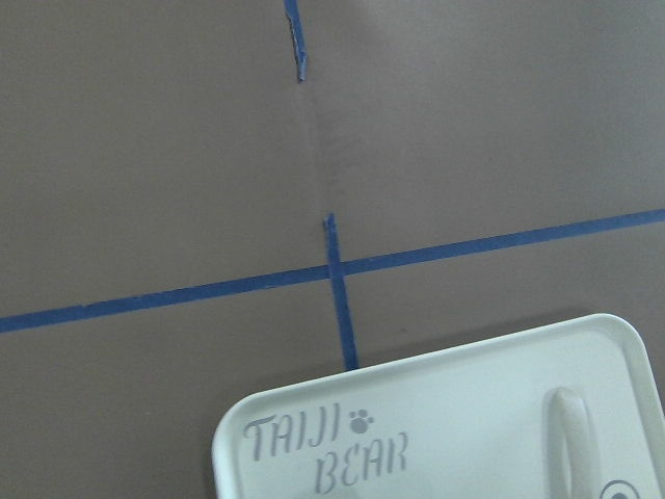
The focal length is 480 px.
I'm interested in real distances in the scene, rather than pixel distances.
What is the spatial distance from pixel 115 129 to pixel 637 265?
0.403 m

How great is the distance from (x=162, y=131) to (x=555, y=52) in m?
0.322

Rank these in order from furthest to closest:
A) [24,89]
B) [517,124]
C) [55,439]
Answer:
[517,124], [24,89], [55,439]

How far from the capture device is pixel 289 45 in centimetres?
37.0

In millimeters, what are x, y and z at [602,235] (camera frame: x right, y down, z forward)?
(210, -13, 376)

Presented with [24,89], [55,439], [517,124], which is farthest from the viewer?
[517,124]

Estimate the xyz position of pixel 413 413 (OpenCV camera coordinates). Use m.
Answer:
(0.055, 0.110, 0.330)

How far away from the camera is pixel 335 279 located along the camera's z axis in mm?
341

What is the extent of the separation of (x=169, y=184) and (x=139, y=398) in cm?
14.4

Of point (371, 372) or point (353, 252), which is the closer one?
point (371, 372)

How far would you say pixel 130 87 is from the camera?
13.65 inches

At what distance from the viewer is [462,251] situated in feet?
1.175

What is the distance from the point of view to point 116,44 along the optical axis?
351 millimetres

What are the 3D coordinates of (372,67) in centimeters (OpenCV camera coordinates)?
(3.1, -14.4, 37.6)

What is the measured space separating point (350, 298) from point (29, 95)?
0.266 m

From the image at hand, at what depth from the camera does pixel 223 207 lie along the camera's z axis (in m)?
0.340

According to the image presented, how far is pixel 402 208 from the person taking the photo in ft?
1.174

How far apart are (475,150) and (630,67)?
0.546 ft

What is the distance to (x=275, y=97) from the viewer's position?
1.183ft

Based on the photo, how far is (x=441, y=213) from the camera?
0.361 meters

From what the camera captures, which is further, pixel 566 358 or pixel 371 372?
pixel 566 358

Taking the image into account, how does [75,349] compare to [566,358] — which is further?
[566,358]

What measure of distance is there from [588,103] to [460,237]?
164 millimetres
